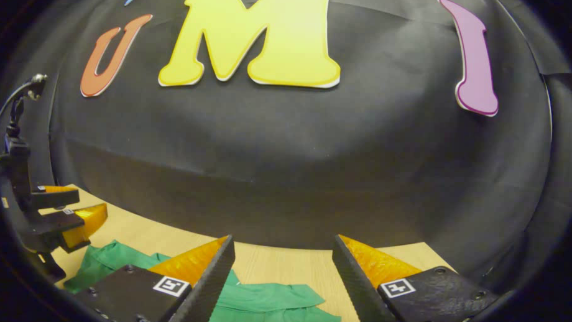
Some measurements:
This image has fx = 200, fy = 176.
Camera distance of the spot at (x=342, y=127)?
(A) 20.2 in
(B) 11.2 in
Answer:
(B)
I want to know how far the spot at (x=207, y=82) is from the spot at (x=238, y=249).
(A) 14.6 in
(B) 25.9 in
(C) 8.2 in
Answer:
(A)
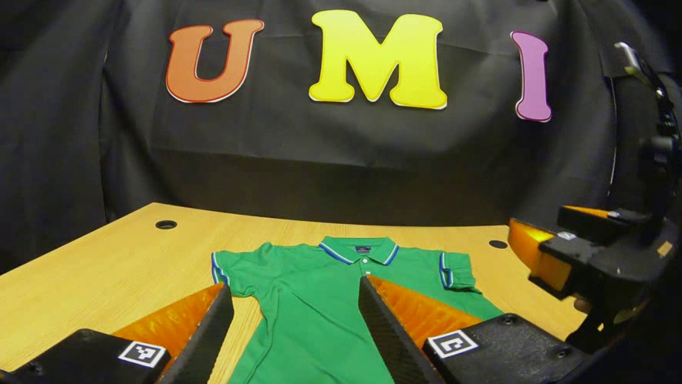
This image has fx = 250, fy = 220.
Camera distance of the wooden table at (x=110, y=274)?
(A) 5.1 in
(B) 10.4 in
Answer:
(B)
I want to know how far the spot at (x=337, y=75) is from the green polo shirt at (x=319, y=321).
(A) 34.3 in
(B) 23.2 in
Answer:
(B)
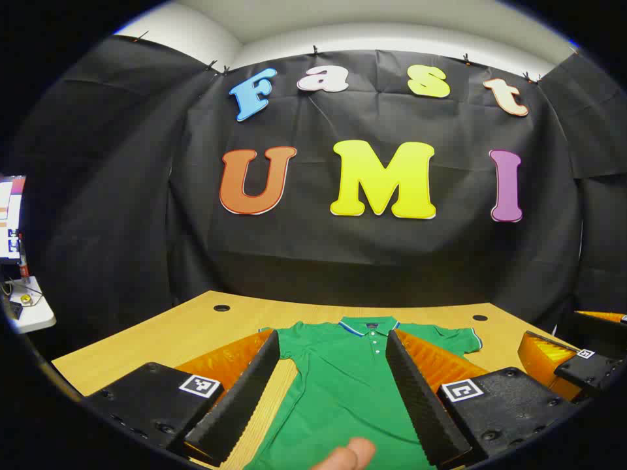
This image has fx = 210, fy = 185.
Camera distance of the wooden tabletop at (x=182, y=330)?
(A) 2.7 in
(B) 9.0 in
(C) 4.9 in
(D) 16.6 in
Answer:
(D)
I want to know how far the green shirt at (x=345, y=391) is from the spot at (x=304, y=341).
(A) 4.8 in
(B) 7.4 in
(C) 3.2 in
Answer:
(B)
